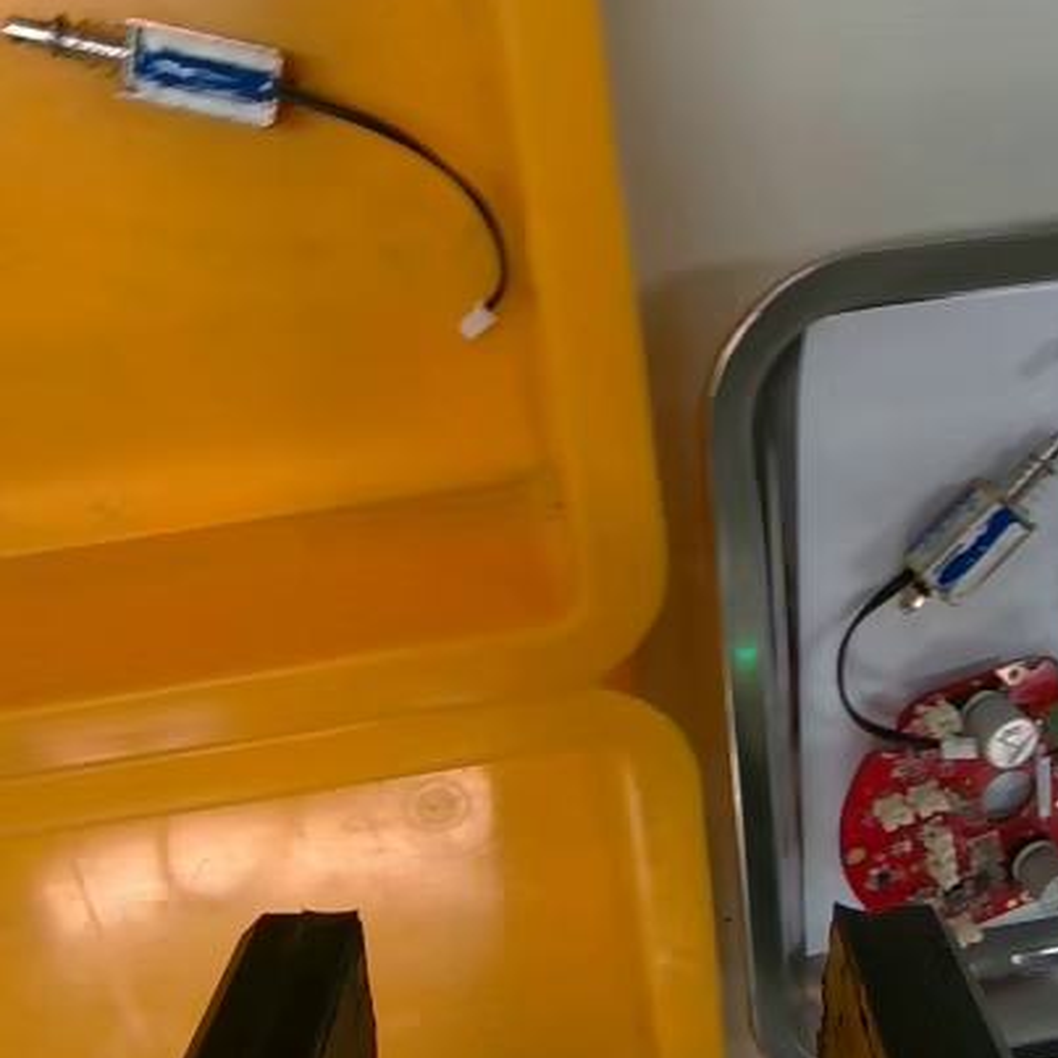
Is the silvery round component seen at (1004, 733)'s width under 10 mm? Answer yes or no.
No
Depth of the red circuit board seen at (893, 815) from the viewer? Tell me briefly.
Approximately 290 mm.
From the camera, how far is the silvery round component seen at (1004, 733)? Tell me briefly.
I'd estimate 274 mm.
